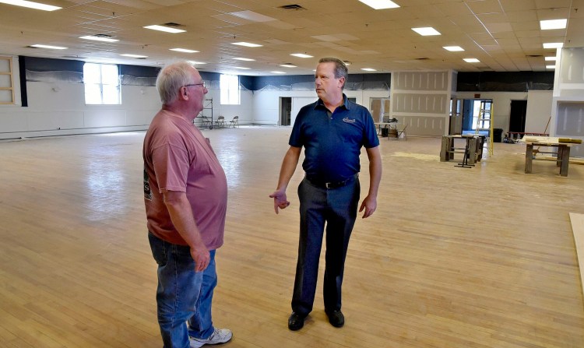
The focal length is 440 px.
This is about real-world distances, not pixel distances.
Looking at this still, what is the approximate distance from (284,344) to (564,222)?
4395 mm

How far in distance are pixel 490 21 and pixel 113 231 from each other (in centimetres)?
792

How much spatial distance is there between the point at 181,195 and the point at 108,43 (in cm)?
1266

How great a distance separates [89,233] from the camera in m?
4.61

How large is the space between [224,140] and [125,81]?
23.5 feet

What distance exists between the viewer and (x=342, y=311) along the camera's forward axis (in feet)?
9.51

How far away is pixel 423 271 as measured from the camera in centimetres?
364

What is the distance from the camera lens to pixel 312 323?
2.72 metres

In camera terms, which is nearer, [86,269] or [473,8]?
[86,269]

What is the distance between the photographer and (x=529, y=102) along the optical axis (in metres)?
19.4

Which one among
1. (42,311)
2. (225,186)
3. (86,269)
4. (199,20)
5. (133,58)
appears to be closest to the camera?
(225,186)

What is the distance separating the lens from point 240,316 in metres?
2.79

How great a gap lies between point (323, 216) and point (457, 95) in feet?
67.2

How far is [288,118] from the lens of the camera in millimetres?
27812

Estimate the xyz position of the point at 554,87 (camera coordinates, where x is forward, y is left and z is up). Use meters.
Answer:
(11.66, -6.93, 2.28)

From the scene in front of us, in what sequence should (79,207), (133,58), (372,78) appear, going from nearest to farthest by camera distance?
(79,207) < (133,58) < (372,78)

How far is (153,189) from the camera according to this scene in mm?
1912

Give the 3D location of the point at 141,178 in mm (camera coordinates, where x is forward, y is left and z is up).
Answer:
(8062, 2745, -85)

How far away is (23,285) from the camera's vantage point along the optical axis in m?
3.24

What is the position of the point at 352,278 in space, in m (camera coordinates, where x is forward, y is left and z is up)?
(3.47, -0.47, -0.82)

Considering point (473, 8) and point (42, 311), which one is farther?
point (473, 8)

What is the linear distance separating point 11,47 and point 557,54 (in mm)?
16166

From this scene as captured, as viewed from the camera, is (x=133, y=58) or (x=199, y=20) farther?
(x=133, y=58)
